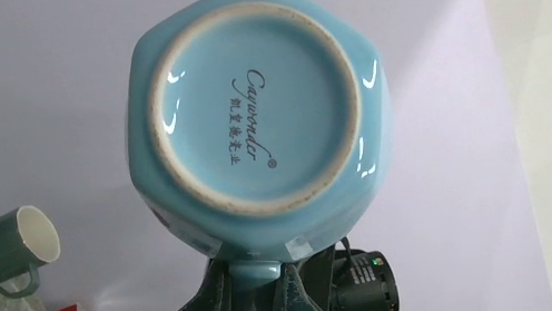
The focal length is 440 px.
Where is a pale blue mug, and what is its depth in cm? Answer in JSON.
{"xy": [259, 116], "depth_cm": 10.7}
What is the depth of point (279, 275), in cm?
12.6
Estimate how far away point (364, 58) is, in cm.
10.8
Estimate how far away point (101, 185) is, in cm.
72.0
